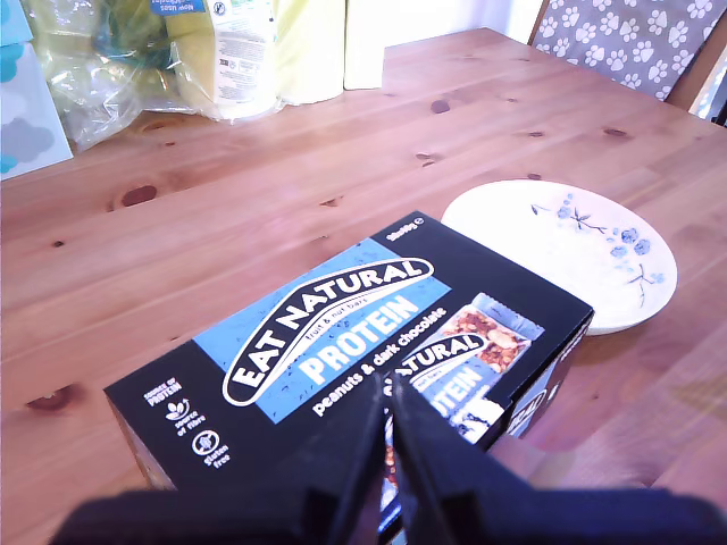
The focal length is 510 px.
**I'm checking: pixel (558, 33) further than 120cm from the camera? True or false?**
False

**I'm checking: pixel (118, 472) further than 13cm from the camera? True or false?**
True

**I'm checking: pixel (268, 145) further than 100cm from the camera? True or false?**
False

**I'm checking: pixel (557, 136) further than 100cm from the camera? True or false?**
False

